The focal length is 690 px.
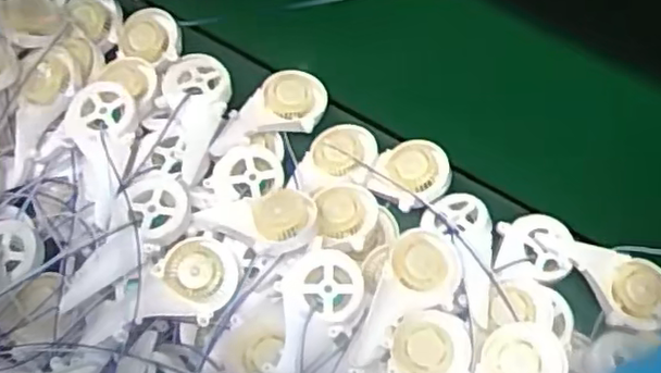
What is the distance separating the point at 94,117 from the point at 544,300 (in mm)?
299

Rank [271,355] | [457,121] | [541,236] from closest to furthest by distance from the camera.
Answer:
[271,355] < [541,236] < [457,121]

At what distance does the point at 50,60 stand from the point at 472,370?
339 mm

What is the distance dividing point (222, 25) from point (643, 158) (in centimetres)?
32.3

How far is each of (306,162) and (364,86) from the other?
0.099 meters

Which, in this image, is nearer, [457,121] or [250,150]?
[250,150]

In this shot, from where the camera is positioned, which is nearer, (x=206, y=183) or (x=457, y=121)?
(x=206, y=183)

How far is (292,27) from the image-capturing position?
53.0cm

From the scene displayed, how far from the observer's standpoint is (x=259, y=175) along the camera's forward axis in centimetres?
44.3

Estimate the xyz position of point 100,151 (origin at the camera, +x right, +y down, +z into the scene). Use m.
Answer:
(-0.143, -0.022, 0.430)

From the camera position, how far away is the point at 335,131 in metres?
0.472

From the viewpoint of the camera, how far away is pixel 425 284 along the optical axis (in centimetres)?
40.4

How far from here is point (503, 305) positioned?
405 mm

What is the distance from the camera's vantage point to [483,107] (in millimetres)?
528

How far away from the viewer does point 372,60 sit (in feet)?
1.747

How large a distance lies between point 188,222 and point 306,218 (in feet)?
0.232

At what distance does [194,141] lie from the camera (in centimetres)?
44.3

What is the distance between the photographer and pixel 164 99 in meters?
0.456

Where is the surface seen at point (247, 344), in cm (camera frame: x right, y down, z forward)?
(-4.8, 9.1, 39.9)

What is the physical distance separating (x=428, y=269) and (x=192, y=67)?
20.6 centimetres

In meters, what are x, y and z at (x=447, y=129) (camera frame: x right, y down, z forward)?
(0.090, -0.043, 0.531)

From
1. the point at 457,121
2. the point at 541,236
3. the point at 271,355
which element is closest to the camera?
the point at 271,355

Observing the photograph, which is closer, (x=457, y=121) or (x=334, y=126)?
(x=334, y=126)
